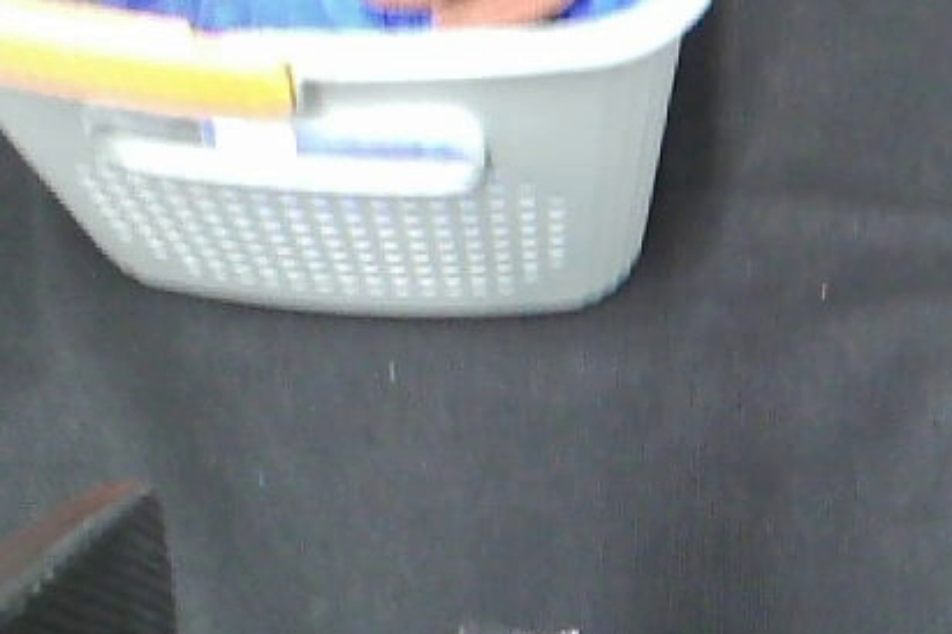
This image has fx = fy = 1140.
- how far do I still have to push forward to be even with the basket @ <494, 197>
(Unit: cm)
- 27 cm
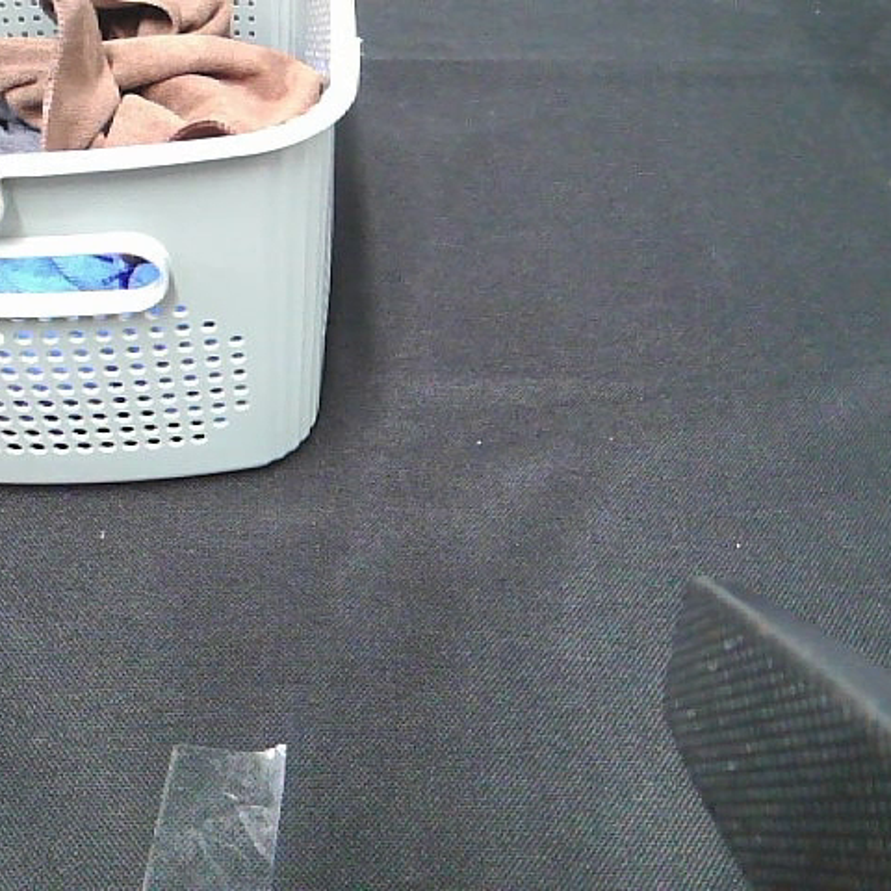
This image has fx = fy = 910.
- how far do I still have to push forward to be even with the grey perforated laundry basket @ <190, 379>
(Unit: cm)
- 26 cm
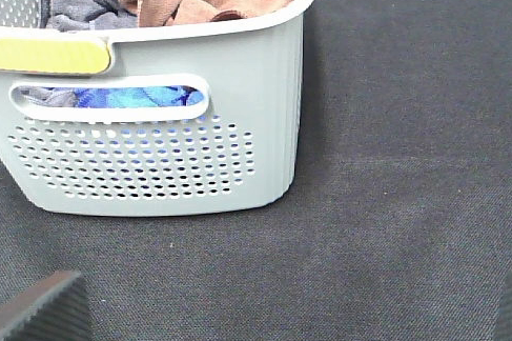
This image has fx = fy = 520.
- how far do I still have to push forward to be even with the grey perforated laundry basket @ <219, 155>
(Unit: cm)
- 26 cm
